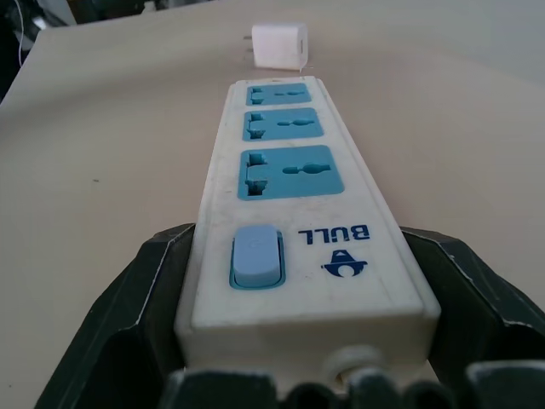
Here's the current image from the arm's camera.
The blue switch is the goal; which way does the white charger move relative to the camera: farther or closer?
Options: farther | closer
closer

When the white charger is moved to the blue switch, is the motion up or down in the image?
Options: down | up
down

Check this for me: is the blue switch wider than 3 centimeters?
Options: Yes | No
No

